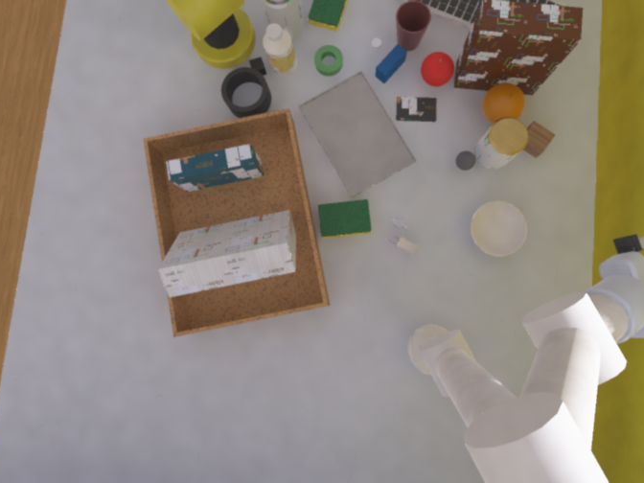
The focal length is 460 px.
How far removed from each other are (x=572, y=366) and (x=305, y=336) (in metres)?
0.617

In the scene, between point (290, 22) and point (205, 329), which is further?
point (290, 22)

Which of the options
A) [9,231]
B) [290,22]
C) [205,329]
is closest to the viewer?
[205,329]

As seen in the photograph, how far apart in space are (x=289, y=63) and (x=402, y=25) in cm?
25.6

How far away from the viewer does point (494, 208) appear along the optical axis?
3.070ft

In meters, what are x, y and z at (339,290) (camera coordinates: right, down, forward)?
(0.036, 0.102, 0.952)

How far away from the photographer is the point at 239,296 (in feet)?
3.159

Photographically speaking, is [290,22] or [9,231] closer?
[290,22]

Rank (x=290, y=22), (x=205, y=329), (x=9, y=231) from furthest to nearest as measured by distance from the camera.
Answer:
1. (x=9, y=231)
2. (x=290, y=22)
3. (x=205, y=329)

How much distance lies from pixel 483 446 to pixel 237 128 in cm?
80.8

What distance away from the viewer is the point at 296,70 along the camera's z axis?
101.4 centimetres

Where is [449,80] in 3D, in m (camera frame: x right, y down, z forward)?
(0.276, -0.346, 0.987)

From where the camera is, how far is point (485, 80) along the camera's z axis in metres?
0.932

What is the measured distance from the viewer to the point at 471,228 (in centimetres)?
92.1

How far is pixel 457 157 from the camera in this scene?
3.080ft

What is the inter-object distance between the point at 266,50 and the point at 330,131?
0.204 m

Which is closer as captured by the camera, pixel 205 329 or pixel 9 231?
pixel 205 329

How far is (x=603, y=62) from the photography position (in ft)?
3.581

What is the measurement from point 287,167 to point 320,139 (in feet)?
0.301

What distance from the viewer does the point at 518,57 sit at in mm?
835

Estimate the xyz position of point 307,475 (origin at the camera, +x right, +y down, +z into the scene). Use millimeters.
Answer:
(-30, 464, 915)

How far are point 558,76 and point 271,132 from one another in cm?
62.6

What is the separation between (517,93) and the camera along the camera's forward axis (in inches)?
35.34
